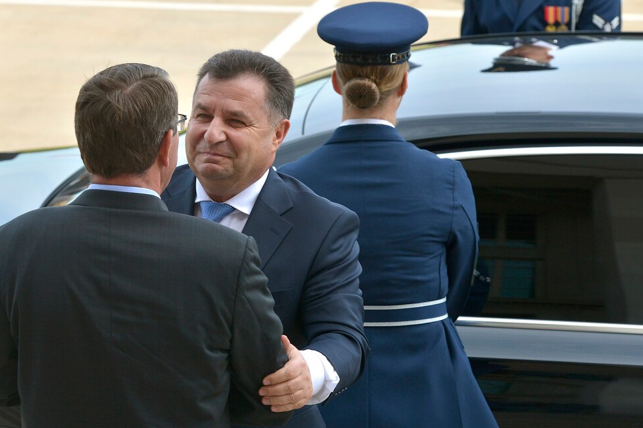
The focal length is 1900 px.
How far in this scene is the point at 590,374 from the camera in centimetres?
506

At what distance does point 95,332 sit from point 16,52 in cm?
1689

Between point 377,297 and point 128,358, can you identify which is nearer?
point 128,358

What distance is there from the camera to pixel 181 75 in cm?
1769

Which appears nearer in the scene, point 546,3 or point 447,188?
point 447,188

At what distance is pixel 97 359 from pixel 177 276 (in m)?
0.21

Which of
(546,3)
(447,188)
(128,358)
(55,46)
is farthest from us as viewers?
(55,46)

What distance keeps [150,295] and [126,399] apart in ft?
0.65

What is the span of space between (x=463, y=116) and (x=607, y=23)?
4440 mm

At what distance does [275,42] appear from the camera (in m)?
20.2

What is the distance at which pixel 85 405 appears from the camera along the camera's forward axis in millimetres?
3373

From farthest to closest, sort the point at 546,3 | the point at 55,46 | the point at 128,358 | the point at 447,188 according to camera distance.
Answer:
the point at 55,46 → the point at 546,3 → the point at 447,188 → the point at 128,358

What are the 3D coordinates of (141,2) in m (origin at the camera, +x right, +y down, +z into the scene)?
(-2.26, -2.66, 23.97)

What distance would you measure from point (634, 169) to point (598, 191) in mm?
113

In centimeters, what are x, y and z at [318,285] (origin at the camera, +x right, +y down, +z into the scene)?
(-1, 15, 406)

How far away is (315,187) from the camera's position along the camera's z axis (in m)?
4.80

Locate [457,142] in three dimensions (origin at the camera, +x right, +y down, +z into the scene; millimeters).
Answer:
(379, -198, 5299)

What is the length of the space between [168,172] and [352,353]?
2.11ft

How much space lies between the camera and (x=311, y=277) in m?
4.08

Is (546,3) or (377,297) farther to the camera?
(546,3)

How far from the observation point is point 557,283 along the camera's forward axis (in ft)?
17.2

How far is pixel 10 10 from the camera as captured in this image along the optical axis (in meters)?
23.3

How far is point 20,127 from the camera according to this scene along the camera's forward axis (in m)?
15.4
